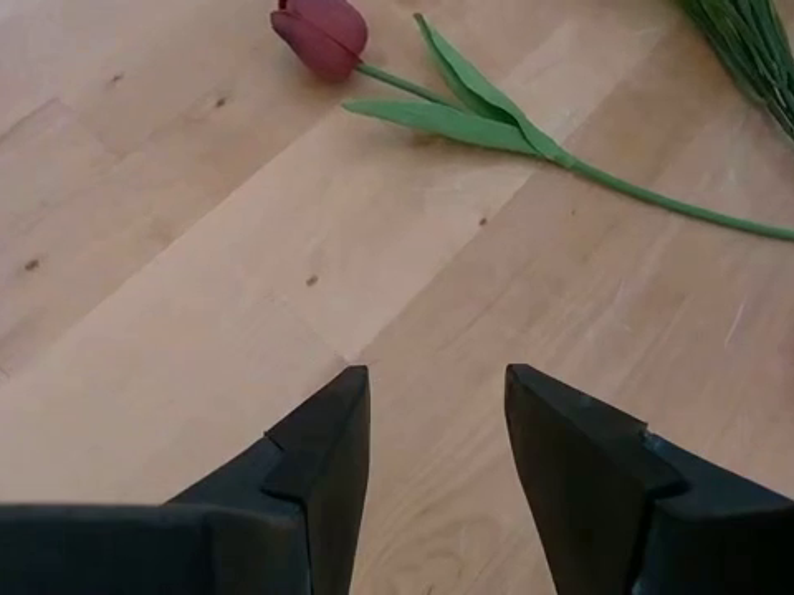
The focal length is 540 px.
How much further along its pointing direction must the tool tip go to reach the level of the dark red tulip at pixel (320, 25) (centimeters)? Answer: 18.2
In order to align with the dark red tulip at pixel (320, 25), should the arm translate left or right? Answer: left
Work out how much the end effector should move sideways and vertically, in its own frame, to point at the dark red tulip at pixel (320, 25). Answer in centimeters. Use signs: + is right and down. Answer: [-4.1, -9.3]
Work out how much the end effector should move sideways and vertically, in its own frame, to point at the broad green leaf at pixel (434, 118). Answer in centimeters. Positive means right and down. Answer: [1.3, -5.1]
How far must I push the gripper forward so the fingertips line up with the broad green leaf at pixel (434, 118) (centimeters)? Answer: 17.7
